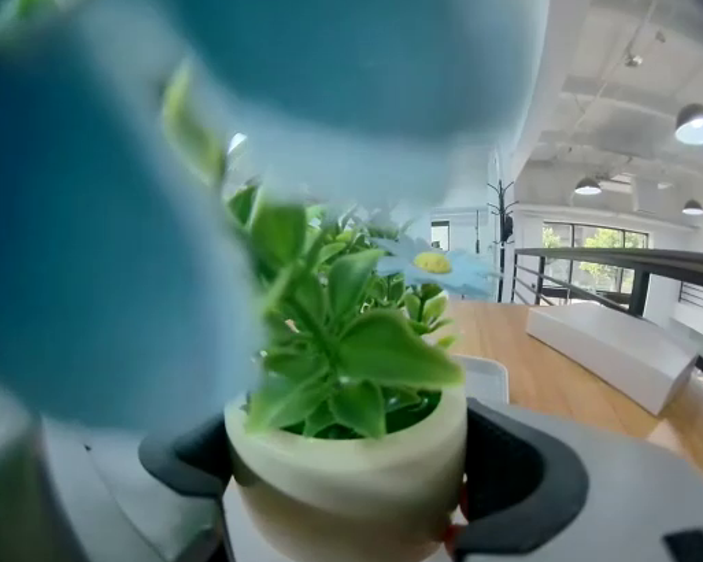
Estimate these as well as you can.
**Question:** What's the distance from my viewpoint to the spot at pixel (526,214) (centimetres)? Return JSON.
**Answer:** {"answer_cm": 436.7}

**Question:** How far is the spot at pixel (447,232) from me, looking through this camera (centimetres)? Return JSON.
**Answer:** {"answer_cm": 539.8}

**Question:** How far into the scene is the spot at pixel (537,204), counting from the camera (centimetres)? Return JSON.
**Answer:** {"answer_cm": 409.3}

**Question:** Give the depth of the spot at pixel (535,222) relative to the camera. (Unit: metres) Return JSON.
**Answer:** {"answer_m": 4.315}

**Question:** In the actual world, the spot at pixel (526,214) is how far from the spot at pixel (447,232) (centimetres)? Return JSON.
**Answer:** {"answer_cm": 221.0}

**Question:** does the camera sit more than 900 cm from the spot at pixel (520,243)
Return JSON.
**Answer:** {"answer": false}

